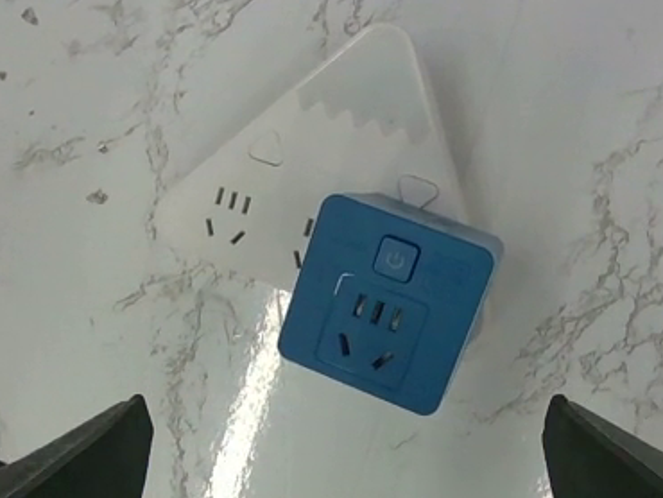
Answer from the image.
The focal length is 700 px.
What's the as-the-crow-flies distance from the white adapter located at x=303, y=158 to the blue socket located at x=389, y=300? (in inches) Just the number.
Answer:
3.6
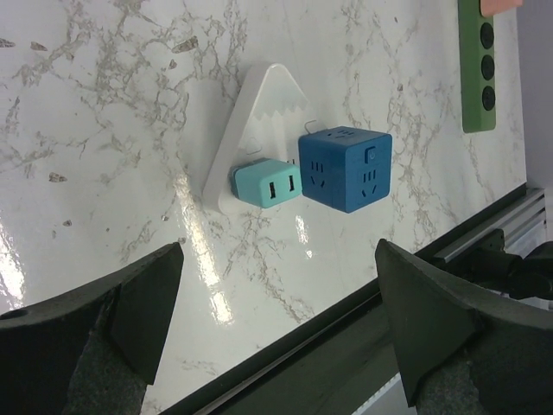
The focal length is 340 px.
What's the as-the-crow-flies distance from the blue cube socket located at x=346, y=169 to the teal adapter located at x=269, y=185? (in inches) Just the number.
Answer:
2.6
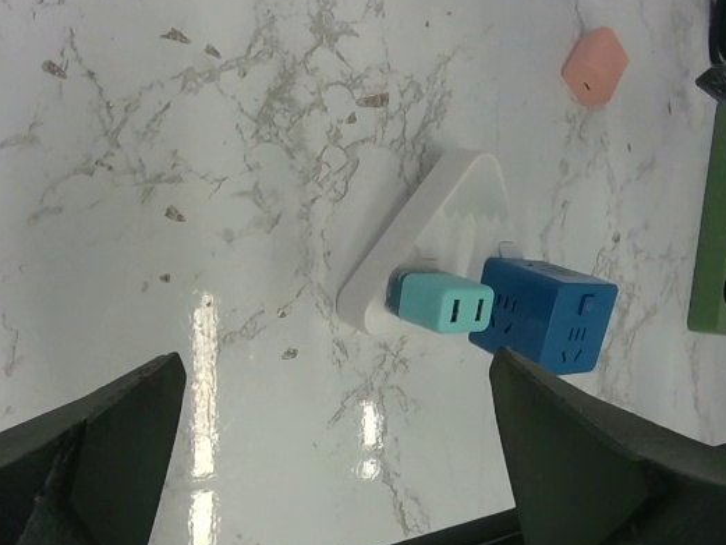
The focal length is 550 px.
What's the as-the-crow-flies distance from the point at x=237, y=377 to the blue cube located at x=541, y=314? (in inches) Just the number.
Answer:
7.0
